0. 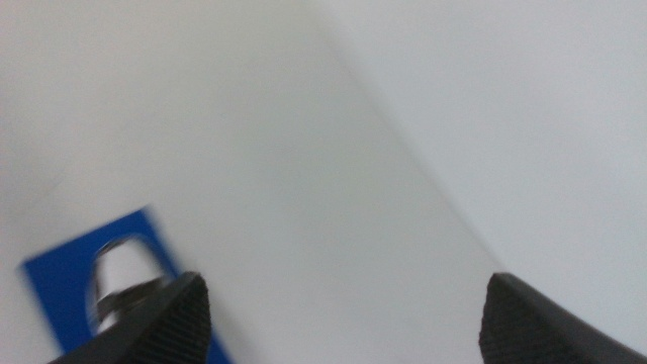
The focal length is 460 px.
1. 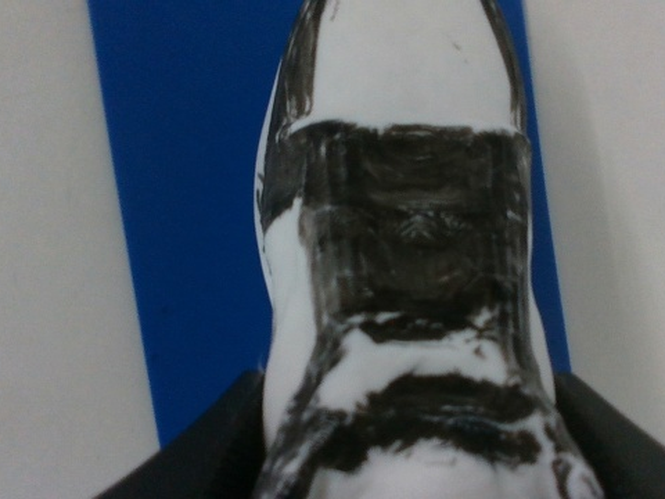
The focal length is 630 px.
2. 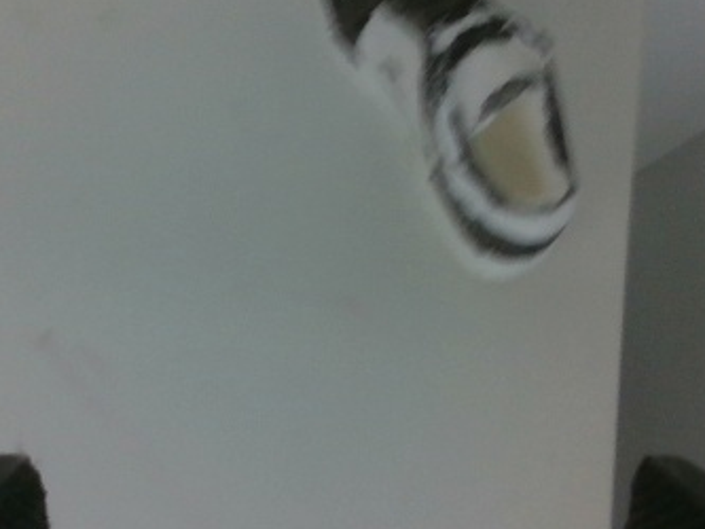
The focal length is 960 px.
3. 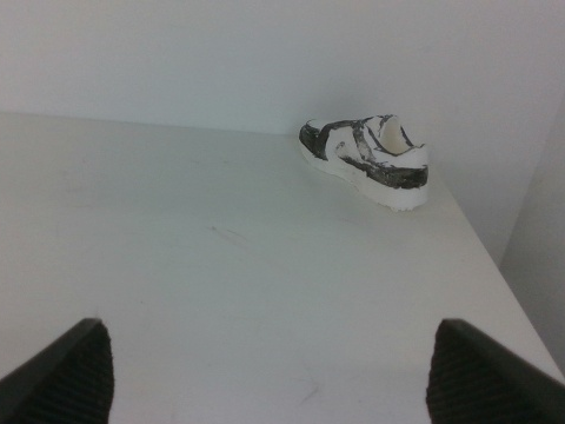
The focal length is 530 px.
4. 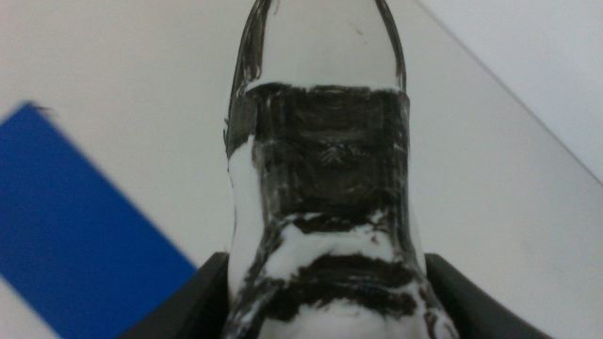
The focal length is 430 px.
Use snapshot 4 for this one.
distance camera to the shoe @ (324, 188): 10.2 centimetres.
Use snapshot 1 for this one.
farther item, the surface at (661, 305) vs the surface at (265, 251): The surface at (661, 305).
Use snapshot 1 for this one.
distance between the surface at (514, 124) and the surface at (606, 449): 9.3 centimetres.
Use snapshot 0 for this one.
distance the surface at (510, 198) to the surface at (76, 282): 40.8 centimetres.
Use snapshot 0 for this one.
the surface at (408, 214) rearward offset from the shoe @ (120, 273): 13.5 centimetres.
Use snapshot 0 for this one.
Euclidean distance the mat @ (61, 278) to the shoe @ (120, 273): 4.7 centimetres.
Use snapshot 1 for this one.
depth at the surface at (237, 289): 15.8 centimetres.
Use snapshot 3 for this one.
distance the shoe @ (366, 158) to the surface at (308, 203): 7.1 centimetres.
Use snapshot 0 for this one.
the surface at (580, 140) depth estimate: 38.8 centimetres.
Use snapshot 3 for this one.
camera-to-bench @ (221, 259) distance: 41.8 centimetres.
